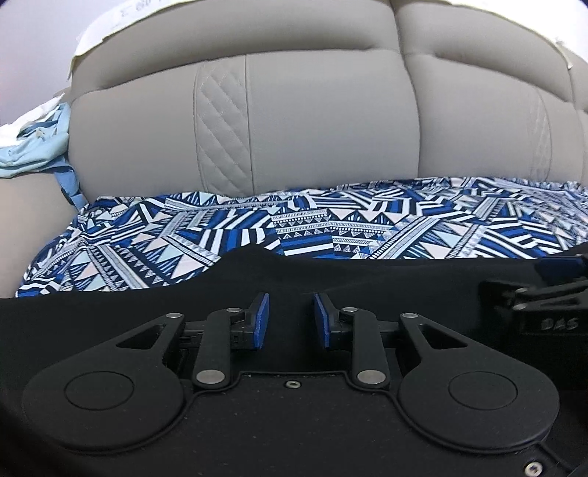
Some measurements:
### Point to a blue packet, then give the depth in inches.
I don't see a blue packet.

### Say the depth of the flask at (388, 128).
I don't see the flask anywhere in the frame.

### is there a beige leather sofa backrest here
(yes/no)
yes

